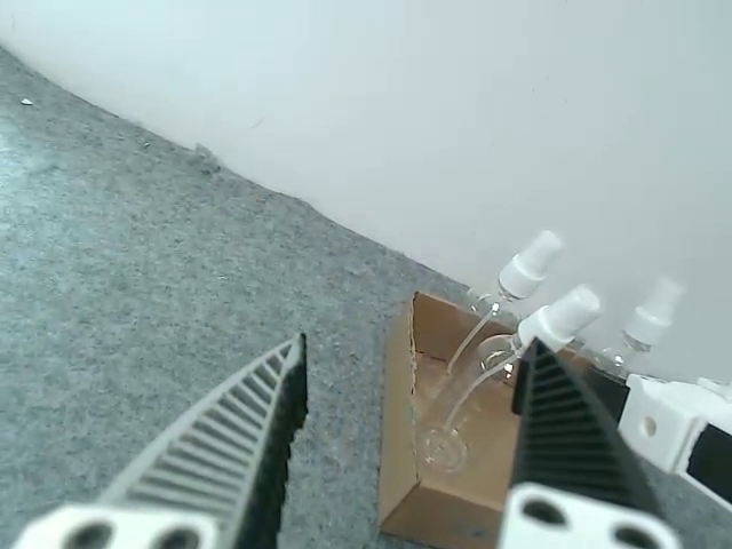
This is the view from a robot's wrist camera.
Of the point at (329, 511) and the point at (651, 187), the one sitting further away is the point at (651, 187).
The point at (225, 511) lies at roughly 0.076 meters from the camera.
Looking through the camera, the point at (599, 32) is about 0.388 meters away.
The camera's distance to the point at (638, 174) comes out to 0.435 meters.
The point at (29, 188) is at a depth of 0.379 meters.
